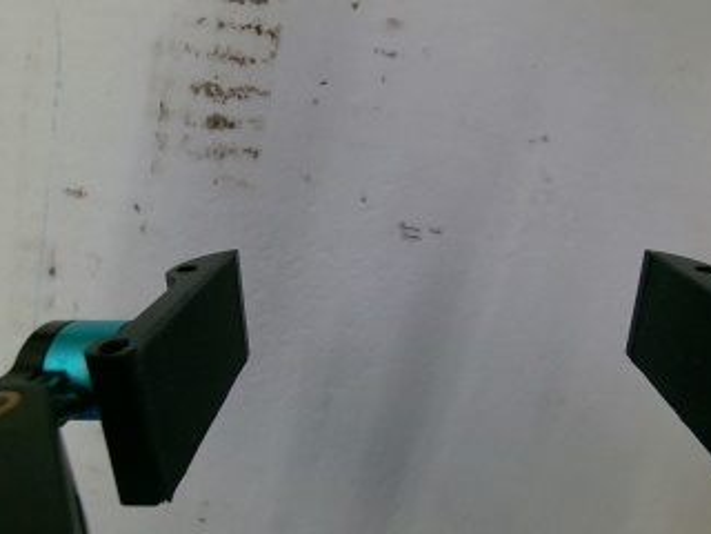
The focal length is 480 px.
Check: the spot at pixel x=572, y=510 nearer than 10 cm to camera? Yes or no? No
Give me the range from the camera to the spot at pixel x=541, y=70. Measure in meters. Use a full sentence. In this image, the depth of the spot at pixel x=541, y=70 is roughly 0.172 m.
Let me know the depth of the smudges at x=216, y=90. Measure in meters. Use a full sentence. The smudges at x=216, y=90 has a depth from the camera of 0.182 m.
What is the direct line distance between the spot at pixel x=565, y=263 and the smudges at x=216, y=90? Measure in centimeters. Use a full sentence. The direct distance between the spot at pixel x=565, y=263 and the smudges at x=216, y=90 works out to 14.6 cm.
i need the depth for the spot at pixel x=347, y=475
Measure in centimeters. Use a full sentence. From the lens, the spot at pixel x=347, y=475 is about 19.8 cm away.
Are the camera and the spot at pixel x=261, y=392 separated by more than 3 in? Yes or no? Yes
